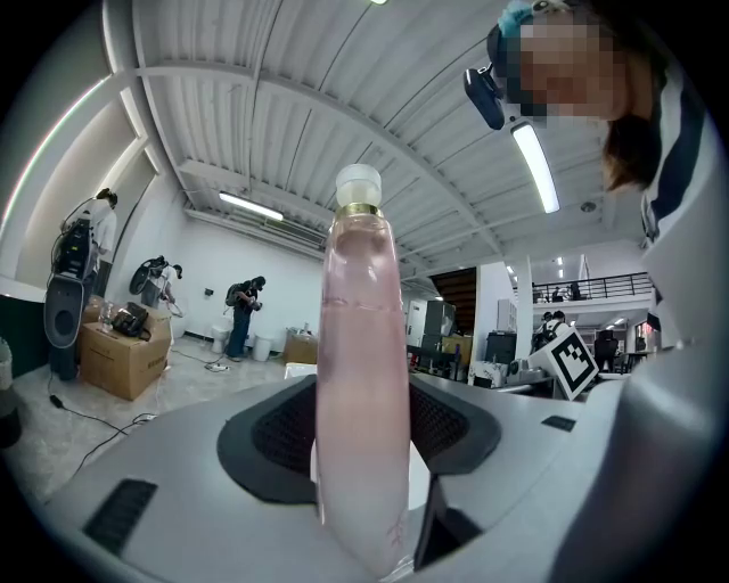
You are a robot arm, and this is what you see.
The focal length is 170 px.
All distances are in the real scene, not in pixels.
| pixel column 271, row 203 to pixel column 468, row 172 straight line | 3.21 m |
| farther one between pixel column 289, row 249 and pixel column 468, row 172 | Pixel column 289, row 249 |
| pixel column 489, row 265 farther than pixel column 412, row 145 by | 1.91 m |
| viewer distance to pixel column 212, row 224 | 3.04 m |
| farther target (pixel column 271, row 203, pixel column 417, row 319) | Pixel column 417, row 319 |
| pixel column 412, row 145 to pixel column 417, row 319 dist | 5.01 m |
